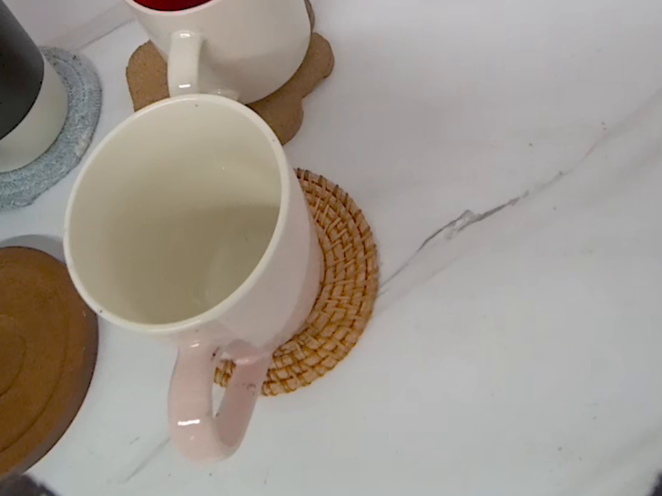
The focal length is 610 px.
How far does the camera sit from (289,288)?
8.83 inches

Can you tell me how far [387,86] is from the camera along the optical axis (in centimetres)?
33.4

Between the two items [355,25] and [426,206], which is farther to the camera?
[355,25]

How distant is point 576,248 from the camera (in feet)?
0.939

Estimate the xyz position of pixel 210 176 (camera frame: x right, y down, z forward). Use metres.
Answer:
(-0.051, -0.030, 0.258)

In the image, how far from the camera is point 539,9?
333mm

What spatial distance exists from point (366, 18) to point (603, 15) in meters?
0.133

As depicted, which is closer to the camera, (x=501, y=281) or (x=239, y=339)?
(x=239, y=339)

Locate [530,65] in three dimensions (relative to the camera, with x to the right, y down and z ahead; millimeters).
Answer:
(108, -93, 322)

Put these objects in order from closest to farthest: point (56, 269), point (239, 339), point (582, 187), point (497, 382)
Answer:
point (239, 339)
point (497, 382)
point (582, 187)
point (56, 269)

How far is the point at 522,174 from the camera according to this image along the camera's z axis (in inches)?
11.95

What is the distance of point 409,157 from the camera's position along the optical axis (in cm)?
31.8

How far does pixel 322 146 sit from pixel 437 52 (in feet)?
0.272

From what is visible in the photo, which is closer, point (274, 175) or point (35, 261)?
point (274, 175)

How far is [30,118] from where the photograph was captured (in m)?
0.334

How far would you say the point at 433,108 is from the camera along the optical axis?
32.4cm

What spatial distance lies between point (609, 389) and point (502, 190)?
0.096m

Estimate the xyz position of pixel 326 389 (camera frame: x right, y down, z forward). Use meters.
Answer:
(-0.002, 0.058, 0.288)

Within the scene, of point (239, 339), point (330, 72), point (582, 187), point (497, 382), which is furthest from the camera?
point (330, 72)

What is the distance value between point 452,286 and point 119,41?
0.256 m

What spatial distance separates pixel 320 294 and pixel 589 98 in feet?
0.551

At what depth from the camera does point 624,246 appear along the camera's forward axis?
0.927 ft

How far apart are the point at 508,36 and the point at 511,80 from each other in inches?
1.09
